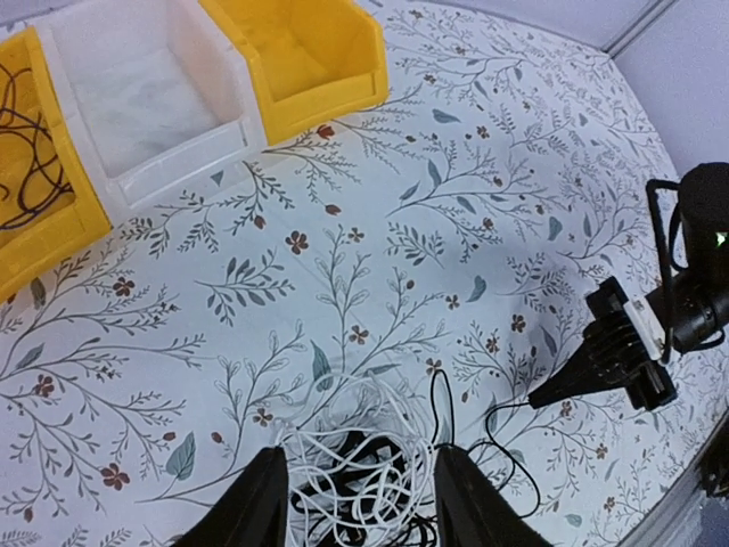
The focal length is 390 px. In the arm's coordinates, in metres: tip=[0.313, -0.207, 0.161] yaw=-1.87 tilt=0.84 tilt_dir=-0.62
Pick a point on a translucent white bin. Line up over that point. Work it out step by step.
Translucent white bin: at (155, 94)
Spot straight below the gripper: (281, 425)
Offset right in the image: about -0.131 m
Offset up in the image: about 0.247 m
Image right, in the arm's axes = (cos(yaw), sin(yaw)) = (cos(-1.87), sin(-1.87)) = (-0.295, -0.956)
Image up, in the arm's axes = (-sin(yaw), cos(yaw)) = (0.956, -0.295)
Move = offset right * image right + offset up * image up = -0.131 * (-0.295, -0.956) + 0.247 * (0.956, -0.295) = (0.275, 0.052) m
Target = tip + move = (0.313, -0.207) + (0.275, 0.052) = (0.588, -0.155) m
Length of the move = sqrt(0.275^2 + 0.052^2) = 0.280 m
Lined up to begin with (within 0.02 m)? 0.280 >= 0.02, so no
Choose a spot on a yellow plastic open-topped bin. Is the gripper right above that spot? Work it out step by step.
Yellow plastic open-topped bin: at (312, 51)
Spot straight below the gripper: (281, 425)
Offset right in the image: about -0.001 m
Offset up in the image: about 0.324 m
Image right, in the arm's axes = (cos(yaw), sin(yaw)) = (cos(-1.87), sin(-1.87)) = (-0.295, -0.956)
Image up, in the arm's axes = (-sin(yaw), cos(yaw)) = (0.956, -0.295)
Move = offset right * image right + offset up * image up = -0.001 * (-0.295, -0.956) + 0.324 * (0.956, -0.295) = (0.310, -0.095) m
Target = tip + move = (0.313, -0.207) + (0.310, -0.095) = (0.623, -0.302) m
Length of the move = sqrt(0.310^2 + (-0.095)^2) = 0.324 m
Lined up (within 0.02 m)? 0.324 >= 0.02, so no
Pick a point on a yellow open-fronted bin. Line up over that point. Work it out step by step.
Yellow open-fronted bin: at (51, 204)
Spot straight below the gripper: (281, 425)
Offset right in the image: about -0.187 m
Offset up in the image: about 0.135 m
Image right, in the arm's axes = (cos(yaw), sin(yaw)) = (cos(-1.87), sin(-1.87)) = (-0.295, -0.956)
Image up, in the arm's axes = (-sin(yaw), cos(yaw)) = (0.956, -0.295)
Move = offset right * image right + offset up * image up = -0.187 * (-0.295, -0.956) + 0.135 * (0.956, -0.295) = (0.184, 0.139) m
Target = tip + move = (0.313, -0.207) + (0.184, 0.139) = (0.497, -0.068) m
Length of the move = sqrt(0.184^2 + 0.139^2) = 0.231 m
Lined up to begin with (within 0.02 m)? 0.231 >= 0.02, so no
